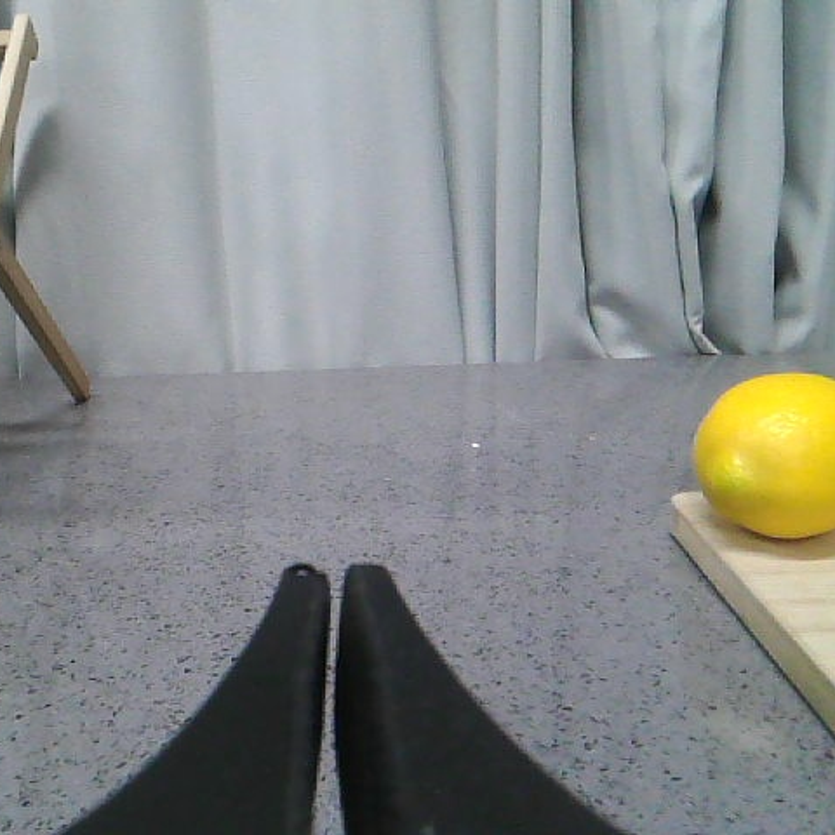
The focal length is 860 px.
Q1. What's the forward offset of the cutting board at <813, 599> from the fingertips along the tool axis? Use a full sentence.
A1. Ignoring sideways offset, the cutting board at <813, 599> is ahead of the fingertips along the tool axis by 0.158 m.

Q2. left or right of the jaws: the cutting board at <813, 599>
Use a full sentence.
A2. Relative to the end effector, the cutting board at <813, 599> falls on the right.

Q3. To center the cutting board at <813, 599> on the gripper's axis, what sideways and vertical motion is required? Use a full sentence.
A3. It's 0.170 m right and 0.106 m down in the gripper's frame.

